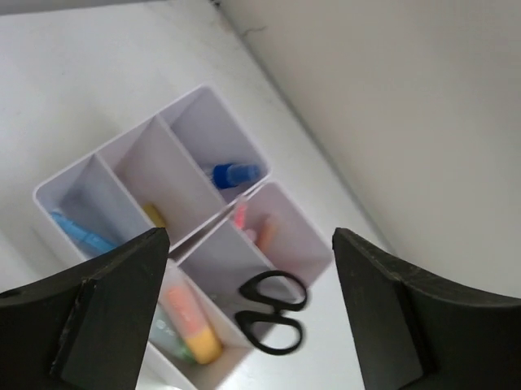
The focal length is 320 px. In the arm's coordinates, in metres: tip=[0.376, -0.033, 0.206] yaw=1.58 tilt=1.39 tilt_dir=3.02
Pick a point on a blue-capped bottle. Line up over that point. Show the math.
Blue-capped bottle: at (230, 175)
Spot straight below the gripper: (166, 277)
Offset right in the picture ≈ 0.040 m
Offset up in the picture ≈ 0.092 m
Picture right, in the arm's axes = (cos(yaw), sin(yaw)) = (cos(1.58), sin(1.58)) = (-0.009, 1.000)
Picture up, in the arm's axes = (-sin(yaw), cos(yaw)) = (-1.000, -0.009)
Move = offset right × picture right + offset up × picture up = 0.040 × (-0.009, 1.000) + 0.092 × (-1.000, -0.009) = (-0.092, 0.039) m
New position = tip + move = (0.376, -0.033) + (-0.092, 0.039) = (0.284, 0.006) m
Length of the move = √((-0.092)² + 0.039²) = 0.100 m
Lined up already (within 0.02 m)? 0.100 ≥ 0.02, so no
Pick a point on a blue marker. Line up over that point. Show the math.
Blue marker: at (78, 233)
Spot straight below the gripper: (166, 277)
Offset right in the picture ≈ -0.060 m
Offset up in the picture ≈ 0.044 m
Picture right, in the arm's axes = (cos(yaw), sin(yaw)) = (cos(1.58), sin(1.58)) = (-0.009, 1.000)
Picture up, in the arm's axes = (-sin(yaw), cos(yaw)) = (-1.000, -0.009)
Move = offset right × picture right + offset up × picture up = -0.060 × (-0.009, 1.000) + 0.044 × (-1.000, -0.009) = (-0.043, -0.060) m
New position = tip + move = (0.376, -0.033) + (-0.043, -0.060) = (0.333, -0.093) m
Length of the move = √((-0.043)² + (-0.060)²) = 0.074 m
Lined up already (within 0.02 m)? 0.074 ≥ 0.02, so no
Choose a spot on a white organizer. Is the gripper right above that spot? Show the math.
White organizer: at (152, 164)
Spot straight below the gripper: (166, 277)
Offset right in the picture ≈ -0.018 m
Offset up in the picture ≈ 0.104 m
Picture right, in the arm's axes = (cos(yaw), sin(yaw)) = (cos(1.58), sin(1.58)) = (-0.009, 1.000)
Picture up, in the arm's axes = (-sin(yaw), cos(yaw)) = (-1.000, -0.009)
Move = offset right × picture right + offset up × picture up = -0.018 × (-0.009, 1.000) + 0.104 × (-1.000, -0.009) = (-0.104, -0.019) m
New position = tip + move = (0.376, -0.033) + (-0.104, -0.019) = (0.272, -0.052) m
Length of the move = √((-0.104)² + (-0.019)²) = 0.106 m
Lined up (within 0.02 m)? 0.106 ≥ 0.02, so no
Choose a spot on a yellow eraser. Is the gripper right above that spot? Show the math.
Yellow eraser: at (151, 206)
Spot straight below the gripper: (166, 277)
Offset right in the picture ≈ 0.000 m
Offset up in the picture ≈ 0.087 m
Picture right, in the arm's axes = (cos(yaw), sin(yaw)) = (cos(1.58), sin(1.58)) = (-0.009, 1.000)
Picture up, in the arm's axes = (-sin(yaw), cos(yaw)) = (-1.000, -0.009)
Move = offset right × picture right + offset up × picture up = 0.000 × (-0.009, 1.000) + 0.087 × (-1.000, -0.009) = (-0.087, -0.001) m
New position = tip + move = (0.376, -0.033) + (-0.087, -0.001) = (0.289, -0.034) m
Length of the move = √((-0.087)² + (-0.001)²) = 0.087 m
Lined up (within 0.02 m)? 0.087 ≥ 0.02, so no
